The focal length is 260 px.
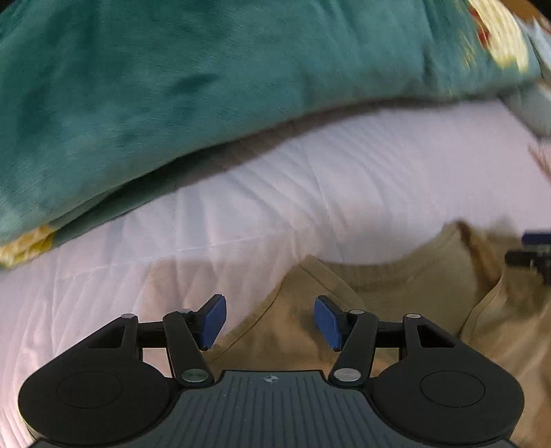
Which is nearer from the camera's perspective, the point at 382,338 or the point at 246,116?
the point at 382,338

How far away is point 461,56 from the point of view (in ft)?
0.714

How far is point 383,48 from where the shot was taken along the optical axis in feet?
0.613

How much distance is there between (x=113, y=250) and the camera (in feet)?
0.663

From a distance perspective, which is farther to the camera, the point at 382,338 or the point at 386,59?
the point at 386,59

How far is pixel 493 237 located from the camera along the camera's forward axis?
22.5 cm

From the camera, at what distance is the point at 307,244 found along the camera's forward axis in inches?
8.46

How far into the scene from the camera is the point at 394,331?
8.7 centimetres

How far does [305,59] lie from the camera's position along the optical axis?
0.549ft

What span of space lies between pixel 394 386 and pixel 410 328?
3.4 cm

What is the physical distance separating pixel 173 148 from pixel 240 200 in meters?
0.081

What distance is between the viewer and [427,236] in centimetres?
22.6

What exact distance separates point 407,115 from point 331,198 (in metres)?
0.218

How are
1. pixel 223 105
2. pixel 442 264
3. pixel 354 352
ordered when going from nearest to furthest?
pixel 354 352 < pixel 223 105 < pixel 442 264

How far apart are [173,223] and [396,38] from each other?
11.26 inches

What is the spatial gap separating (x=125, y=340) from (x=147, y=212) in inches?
6.94

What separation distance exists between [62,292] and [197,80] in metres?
0.220

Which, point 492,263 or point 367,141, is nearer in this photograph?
point 492,263

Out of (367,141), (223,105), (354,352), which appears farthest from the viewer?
(367,141)

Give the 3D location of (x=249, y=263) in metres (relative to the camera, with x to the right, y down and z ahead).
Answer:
(-0.020, 0.022, 0.205)

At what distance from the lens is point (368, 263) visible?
0.688 ft

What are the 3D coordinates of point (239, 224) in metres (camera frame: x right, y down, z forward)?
(-0.031, -0.009, 0.220)

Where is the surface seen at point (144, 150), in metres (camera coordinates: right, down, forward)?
(-0.092, -0.060, 0.158)
